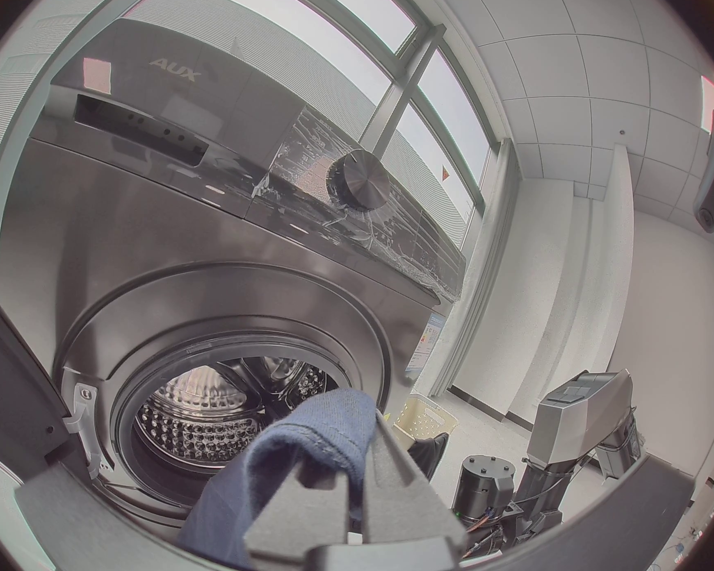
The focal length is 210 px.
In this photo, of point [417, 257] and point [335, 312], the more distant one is point [417, 257].
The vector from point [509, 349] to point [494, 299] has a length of 57.3 centimetres.
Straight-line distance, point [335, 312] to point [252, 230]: 12.1 centimetres.
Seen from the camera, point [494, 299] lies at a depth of 214.1 centimetres.
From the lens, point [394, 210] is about 23.4 centimetres away.
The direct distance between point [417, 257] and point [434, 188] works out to 147.3 centimetres.
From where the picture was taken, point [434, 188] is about 147.0 centimetres away.
